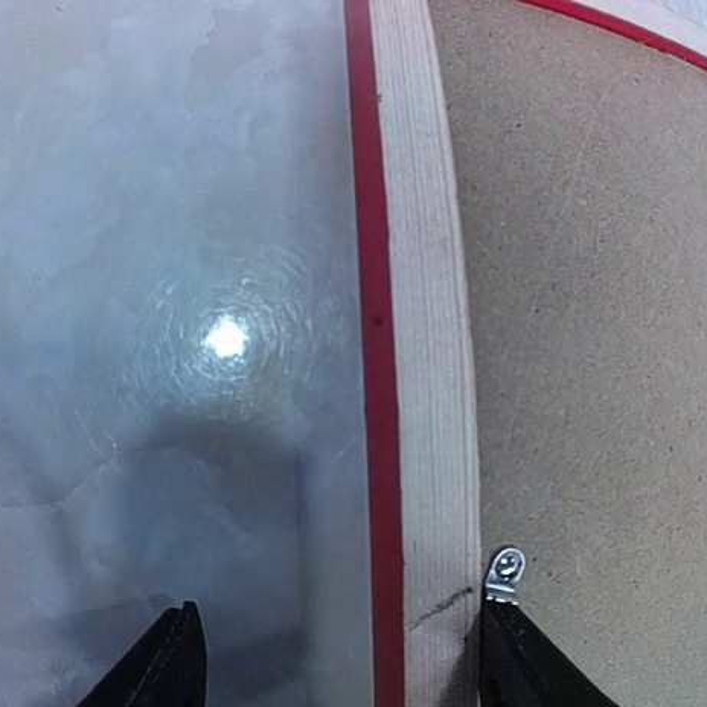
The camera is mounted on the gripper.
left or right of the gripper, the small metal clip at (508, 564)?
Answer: The answer is right.
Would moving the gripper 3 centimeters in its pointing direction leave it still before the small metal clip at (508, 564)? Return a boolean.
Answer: False
